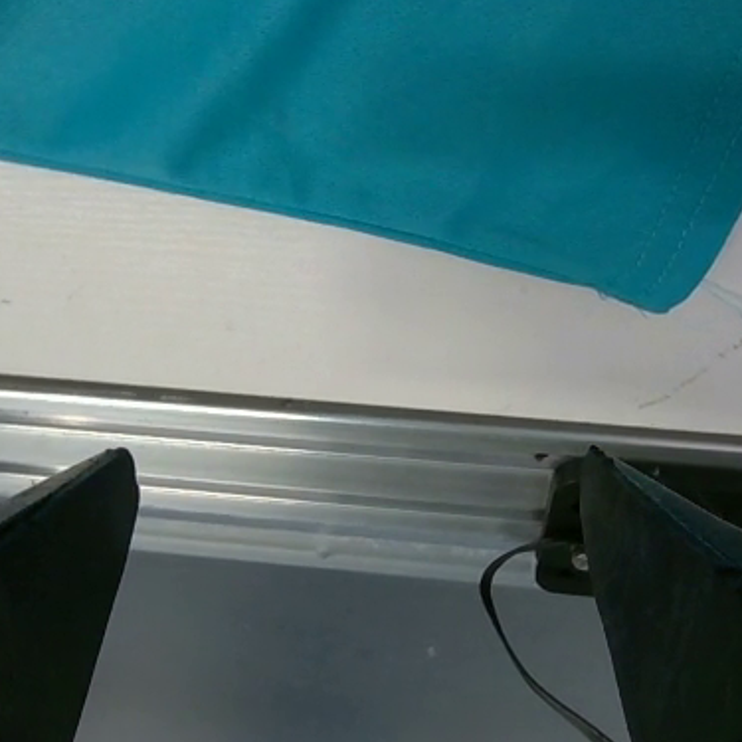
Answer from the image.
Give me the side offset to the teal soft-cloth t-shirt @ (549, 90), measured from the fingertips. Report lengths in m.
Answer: Right: 0.05 m.
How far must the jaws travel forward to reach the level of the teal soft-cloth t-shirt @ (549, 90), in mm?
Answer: 93 mm.
